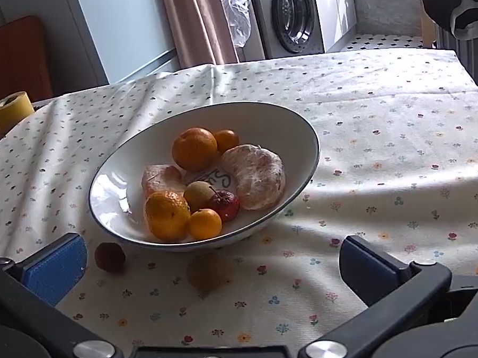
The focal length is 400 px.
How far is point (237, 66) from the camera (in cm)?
62.2
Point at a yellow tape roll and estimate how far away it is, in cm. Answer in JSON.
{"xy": [15, 107], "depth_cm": 65.5}
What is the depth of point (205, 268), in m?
0.281
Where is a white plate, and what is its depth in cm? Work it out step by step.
Position in the image: (115, 200)
Edge pixels: (93, 215), (317, 141)
Apparent size = sqrt((317 - 93)**2 + (215 - 141)**2) = 236 px
Actual size ~ 19.5 cm
Depth = focal length * actual size / apparent size = 400 * 19.5 / 236 = 33.1 cm
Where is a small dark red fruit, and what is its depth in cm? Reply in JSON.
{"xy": [224, 203], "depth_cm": 30.6}
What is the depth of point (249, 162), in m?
0.343
